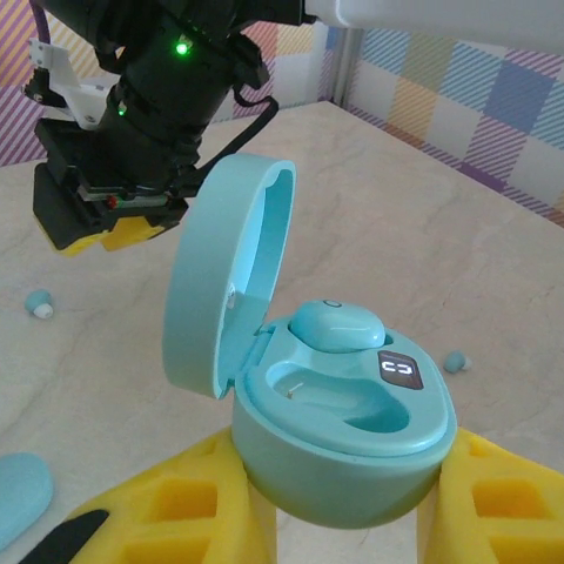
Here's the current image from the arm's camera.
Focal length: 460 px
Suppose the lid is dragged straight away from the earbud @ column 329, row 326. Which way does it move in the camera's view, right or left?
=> left
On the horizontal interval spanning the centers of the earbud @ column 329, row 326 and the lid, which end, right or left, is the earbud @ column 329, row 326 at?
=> right
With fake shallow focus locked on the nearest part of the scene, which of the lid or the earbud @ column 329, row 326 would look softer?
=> the earbud
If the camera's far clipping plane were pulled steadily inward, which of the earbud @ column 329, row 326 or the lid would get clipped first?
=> the earbud
